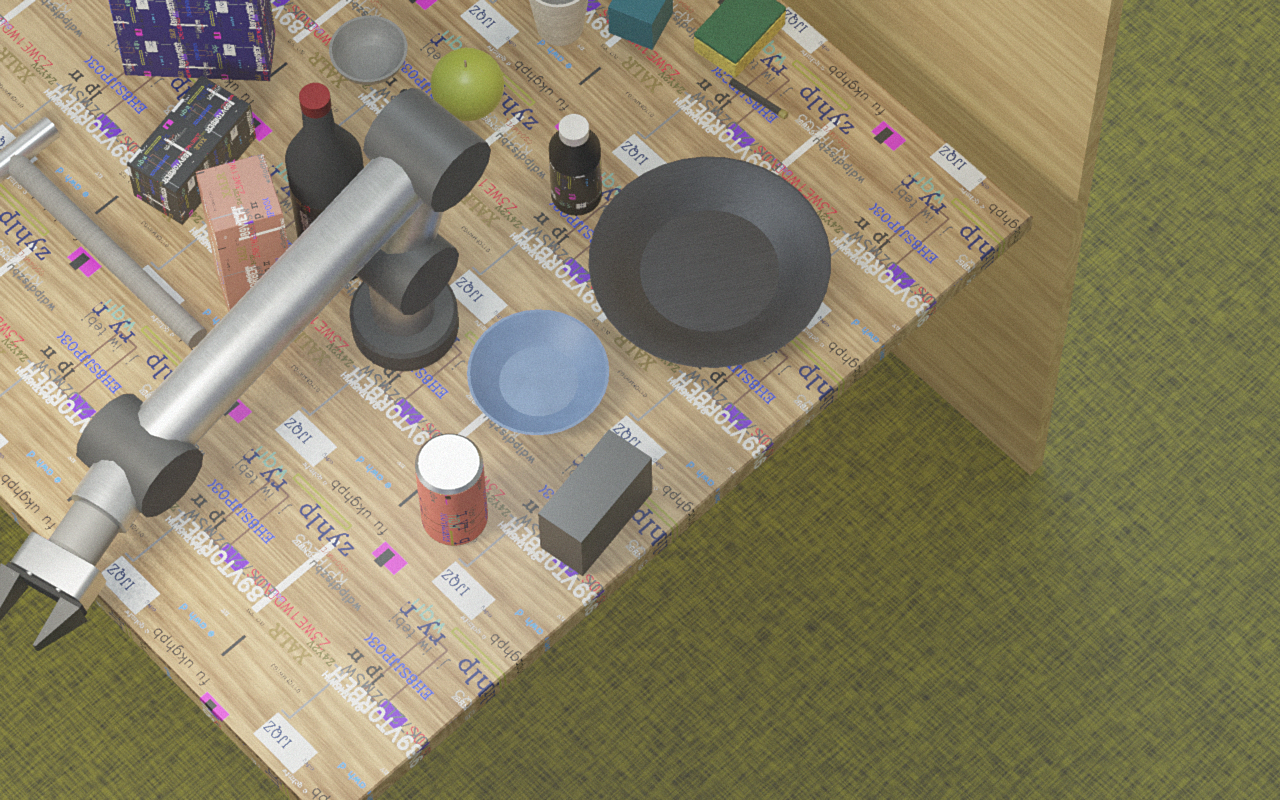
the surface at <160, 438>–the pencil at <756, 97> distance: 0.76 meters
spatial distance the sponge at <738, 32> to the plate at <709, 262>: 0.26 meters
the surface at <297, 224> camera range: 4.13 meters
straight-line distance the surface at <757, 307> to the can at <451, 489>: 0.41 meters
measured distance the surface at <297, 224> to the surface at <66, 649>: 0.83 meters
